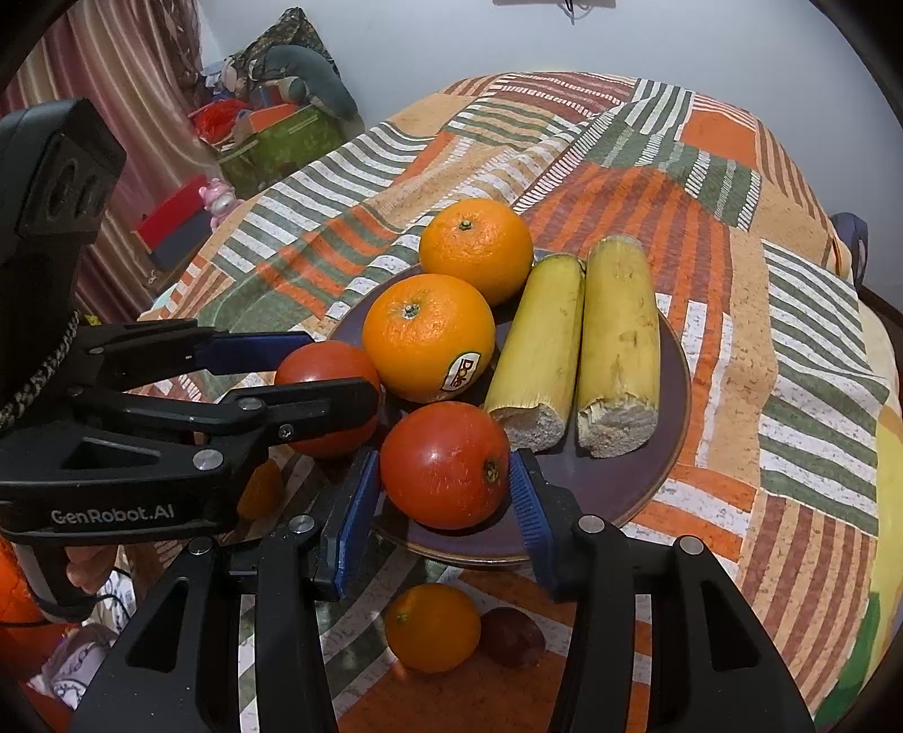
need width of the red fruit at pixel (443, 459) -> About 4.3 cm
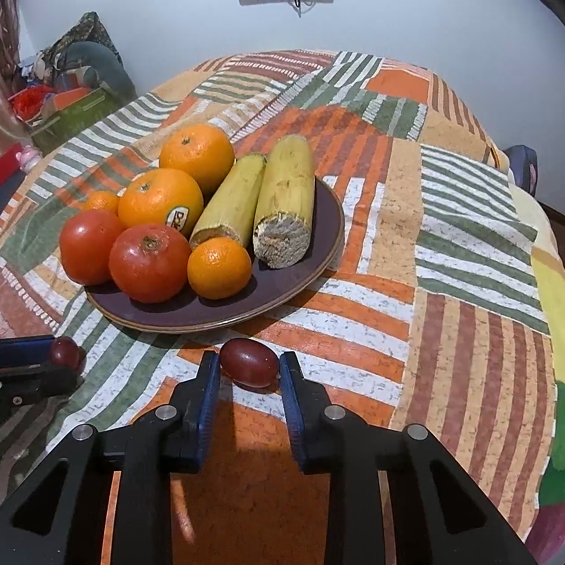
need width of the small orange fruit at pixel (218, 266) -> About 3.4 cm
